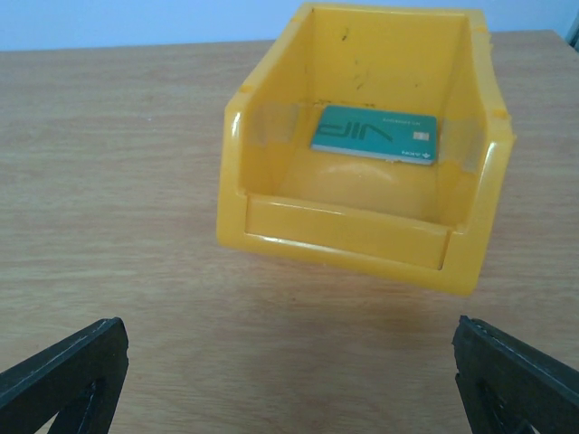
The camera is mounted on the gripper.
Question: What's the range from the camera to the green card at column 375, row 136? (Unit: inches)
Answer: 10.2

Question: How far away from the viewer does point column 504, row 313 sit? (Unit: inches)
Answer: 6.7

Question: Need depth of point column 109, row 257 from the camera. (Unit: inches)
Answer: 8.1

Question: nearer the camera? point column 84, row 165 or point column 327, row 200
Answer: point column 327, row 200

